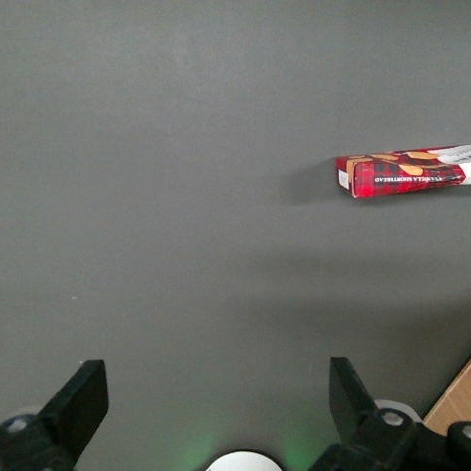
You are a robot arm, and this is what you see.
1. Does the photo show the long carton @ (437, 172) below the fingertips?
No.
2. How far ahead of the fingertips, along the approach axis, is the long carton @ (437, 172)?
27.9 centimetres.
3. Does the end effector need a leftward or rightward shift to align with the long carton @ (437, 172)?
Right.
